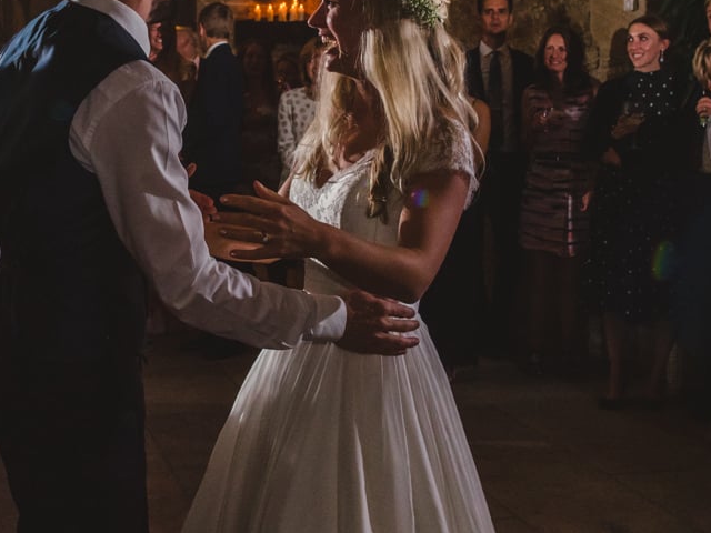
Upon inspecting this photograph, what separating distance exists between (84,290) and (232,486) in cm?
56

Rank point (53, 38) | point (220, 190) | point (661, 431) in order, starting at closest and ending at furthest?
point (53, 38) → point (661, 431) → point (220, 190)

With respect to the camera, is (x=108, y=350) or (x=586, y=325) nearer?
(x=108, y=350)

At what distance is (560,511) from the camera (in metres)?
3.69

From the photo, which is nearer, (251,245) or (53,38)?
(53,38)

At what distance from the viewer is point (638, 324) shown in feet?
16.0

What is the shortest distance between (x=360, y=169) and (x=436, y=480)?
1.97 feet

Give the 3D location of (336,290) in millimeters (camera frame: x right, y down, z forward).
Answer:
(-41, 42, 2039)

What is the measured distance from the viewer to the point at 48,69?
1.58 meters

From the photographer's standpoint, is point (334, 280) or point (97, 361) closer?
point (97, 361)

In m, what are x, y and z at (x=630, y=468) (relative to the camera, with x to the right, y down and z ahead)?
(0.98, 0.72, 4.16)

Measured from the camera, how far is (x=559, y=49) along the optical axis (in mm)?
5710

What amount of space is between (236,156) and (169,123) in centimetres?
428

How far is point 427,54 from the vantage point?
2.06 metres

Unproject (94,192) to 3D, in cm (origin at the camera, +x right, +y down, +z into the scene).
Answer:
(-40, -11, 160)

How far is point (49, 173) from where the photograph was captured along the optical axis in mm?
1581

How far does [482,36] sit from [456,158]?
460 centimetres

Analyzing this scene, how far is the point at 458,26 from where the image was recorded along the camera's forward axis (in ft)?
26.0

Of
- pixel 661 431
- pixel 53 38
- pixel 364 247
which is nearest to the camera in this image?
pixel 53 38

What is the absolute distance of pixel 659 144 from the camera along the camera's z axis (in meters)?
4.81

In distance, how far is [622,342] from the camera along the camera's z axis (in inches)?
194

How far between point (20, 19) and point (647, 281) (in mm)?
6869

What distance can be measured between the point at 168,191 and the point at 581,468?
9.54 feet
